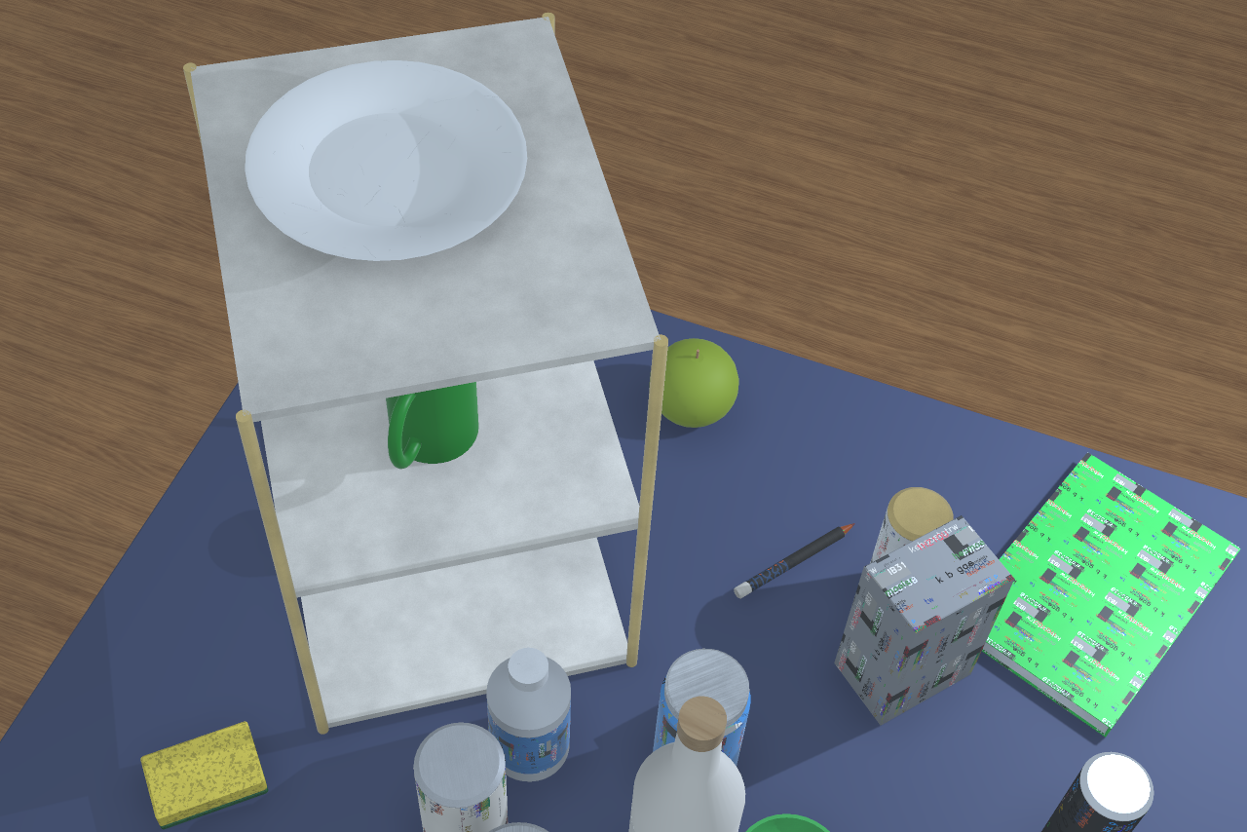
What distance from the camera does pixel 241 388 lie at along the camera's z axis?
98.3cm

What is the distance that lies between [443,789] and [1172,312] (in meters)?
1.795

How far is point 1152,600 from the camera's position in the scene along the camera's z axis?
140.1cm

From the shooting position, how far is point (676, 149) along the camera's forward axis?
9.059ft

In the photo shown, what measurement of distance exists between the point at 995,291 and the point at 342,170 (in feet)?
5.591

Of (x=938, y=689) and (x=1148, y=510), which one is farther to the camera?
(x=1148, y=510)

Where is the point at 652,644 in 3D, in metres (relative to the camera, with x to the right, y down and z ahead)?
(0.024, 0.193, 1.376)

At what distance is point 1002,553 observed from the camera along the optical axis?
1443 mm

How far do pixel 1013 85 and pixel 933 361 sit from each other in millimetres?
664

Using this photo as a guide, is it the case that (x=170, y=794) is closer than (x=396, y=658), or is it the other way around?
(x=170, y=794)

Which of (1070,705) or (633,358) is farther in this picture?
(633,358)

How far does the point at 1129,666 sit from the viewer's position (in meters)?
1.362

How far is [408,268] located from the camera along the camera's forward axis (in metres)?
1.044

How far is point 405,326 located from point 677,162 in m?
1.782

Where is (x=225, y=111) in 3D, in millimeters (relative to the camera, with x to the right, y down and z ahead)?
(-274, -210, 1121)

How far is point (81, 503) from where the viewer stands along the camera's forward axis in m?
2.301

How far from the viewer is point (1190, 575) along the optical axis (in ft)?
4.649
